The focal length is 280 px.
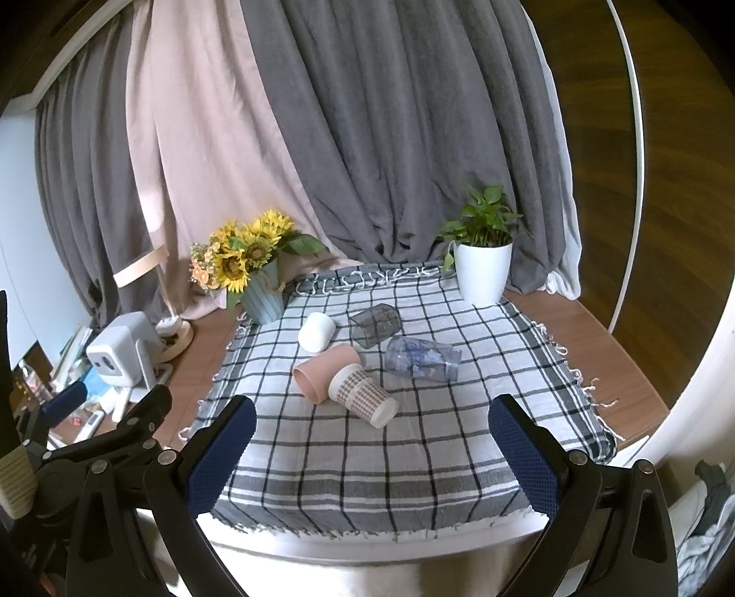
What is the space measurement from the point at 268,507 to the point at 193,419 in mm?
259

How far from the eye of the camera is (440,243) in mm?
742

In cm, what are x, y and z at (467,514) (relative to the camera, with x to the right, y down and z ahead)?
(13.4, 27.8, 30.9)

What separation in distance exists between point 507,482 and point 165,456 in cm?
37.5

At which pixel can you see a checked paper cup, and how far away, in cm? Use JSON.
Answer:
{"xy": [362, 396], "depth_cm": 39.7}

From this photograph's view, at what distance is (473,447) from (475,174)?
0.58 m

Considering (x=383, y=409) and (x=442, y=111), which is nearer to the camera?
(x=383, y=409)

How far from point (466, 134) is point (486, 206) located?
20.0 centimetres

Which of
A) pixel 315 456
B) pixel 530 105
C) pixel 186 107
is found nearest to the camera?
pixel 315 456

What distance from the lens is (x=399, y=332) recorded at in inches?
23.50

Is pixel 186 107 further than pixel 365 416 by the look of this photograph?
Yes

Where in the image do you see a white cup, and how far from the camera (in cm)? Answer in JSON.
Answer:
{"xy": [316, 331], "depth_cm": 55.9}

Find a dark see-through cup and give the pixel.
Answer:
(375,325)

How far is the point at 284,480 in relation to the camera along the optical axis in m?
0.34

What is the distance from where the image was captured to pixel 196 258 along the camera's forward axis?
534 millimetres

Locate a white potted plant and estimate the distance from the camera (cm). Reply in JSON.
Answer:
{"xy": [483, 261], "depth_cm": 56.3}

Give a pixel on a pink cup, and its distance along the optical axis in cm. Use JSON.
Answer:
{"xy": [324, 372], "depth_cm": 44.1}

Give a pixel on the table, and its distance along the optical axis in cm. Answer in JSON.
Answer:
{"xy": [597, 340], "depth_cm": 46.8}

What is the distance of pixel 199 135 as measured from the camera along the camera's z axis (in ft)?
1.72

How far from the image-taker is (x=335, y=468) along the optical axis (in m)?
0.35

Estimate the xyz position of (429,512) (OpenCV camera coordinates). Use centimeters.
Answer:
(7.6, 25.8, 30.1)

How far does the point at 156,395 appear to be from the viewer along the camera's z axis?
0.13 metres

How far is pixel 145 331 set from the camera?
19.46 inches
